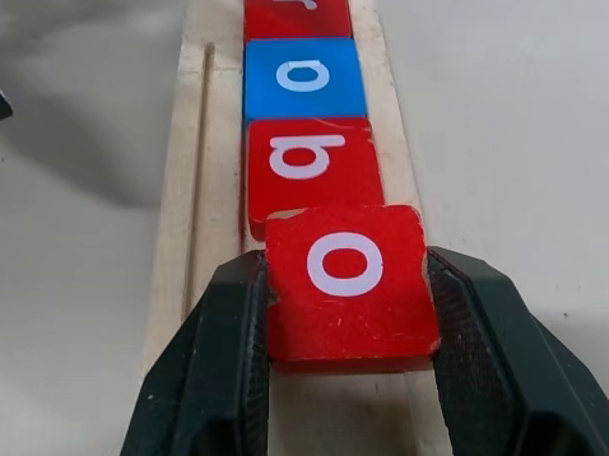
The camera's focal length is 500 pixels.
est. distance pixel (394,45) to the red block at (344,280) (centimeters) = 9.5
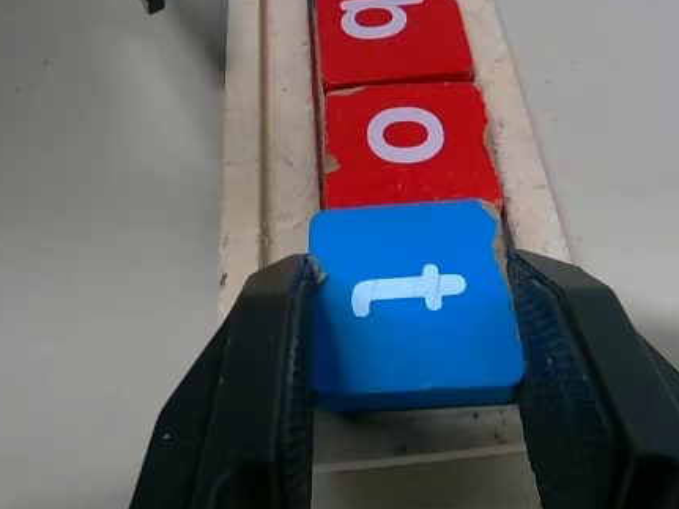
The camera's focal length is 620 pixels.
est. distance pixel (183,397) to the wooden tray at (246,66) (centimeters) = 8.6
